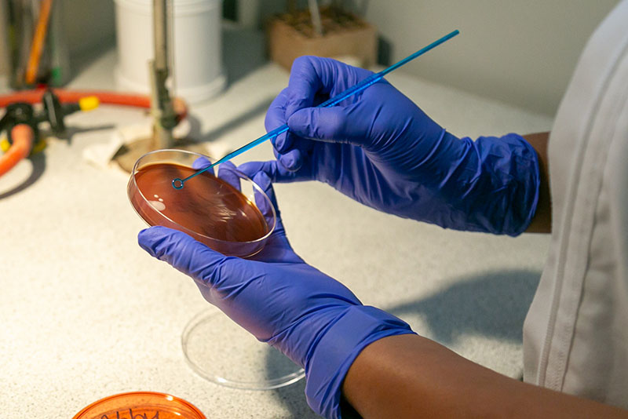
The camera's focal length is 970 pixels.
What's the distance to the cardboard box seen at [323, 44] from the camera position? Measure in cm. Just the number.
95.1
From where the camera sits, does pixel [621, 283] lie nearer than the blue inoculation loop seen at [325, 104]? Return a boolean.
true
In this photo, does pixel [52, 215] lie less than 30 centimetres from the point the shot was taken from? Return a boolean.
false
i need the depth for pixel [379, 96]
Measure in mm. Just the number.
560
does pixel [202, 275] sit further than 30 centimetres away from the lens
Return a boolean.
true
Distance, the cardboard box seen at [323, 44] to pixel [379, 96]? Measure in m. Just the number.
0.404
